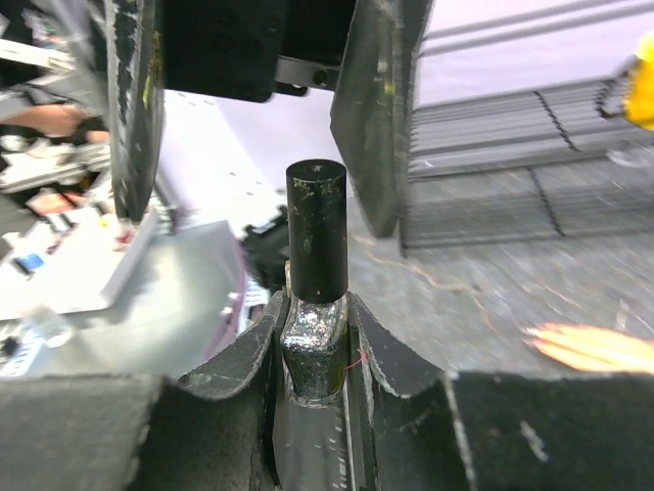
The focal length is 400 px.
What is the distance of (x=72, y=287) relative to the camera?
663 mm

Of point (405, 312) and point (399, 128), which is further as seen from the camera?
point (405, 312)

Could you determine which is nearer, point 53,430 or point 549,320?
point 53,430

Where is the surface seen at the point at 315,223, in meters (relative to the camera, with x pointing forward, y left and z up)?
(0.095, 0.002, 0.005)

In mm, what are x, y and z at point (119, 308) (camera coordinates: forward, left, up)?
(648, 337, -101)

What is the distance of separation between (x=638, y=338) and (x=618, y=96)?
28.3 cm

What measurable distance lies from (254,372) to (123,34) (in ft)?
0.242

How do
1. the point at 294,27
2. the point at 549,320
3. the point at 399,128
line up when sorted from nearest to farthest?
the point at 399,128 → the point at 294,27 → the point at 549,320

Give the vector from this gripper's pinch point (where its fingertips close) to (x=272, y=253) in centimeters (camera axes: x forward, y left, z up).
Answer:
(31.0, 5.9, 1.3)

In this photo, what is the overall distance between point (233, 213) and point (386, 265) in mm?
241

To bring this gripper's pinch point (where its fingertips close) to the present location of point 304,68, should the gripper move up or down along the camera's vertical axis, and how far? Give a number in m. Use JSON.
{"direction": "up", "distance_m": 0.089}

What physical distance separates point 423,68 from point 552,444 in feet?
2.395

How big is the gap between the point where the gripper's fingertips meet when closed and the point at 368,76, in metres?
0.079

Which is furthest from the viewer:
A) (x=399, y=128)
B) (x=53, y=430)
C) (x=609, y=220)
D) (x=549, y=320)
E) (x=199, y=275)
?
(x=199, y=275)

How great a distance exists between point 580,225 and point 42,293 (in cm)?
84.5

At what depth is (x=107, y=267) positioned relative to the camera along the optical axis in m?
0.680

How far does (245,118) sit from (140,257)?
0.322 m

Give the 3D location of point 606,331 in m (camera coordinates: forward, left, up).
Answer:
(0.412, -0.293, -0.089)

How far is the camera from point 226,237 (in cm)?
73.2

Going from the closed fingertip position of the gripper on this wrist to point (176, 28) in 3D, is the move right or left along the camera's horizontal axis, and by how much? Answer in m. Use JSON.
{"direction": "left", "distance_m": 0.047}

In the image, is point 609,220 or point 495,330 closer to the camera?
point 495,330

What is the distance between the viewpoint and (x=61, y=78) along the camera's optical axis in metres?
0.622

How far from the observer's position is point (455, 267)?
1.803 ft

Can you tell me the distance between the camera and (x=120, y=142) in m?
0.080

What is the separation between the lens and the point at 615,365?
0.374m

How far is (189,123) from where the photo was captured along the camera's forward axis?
44.5 cm

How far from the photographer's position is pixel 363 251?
0.619 m
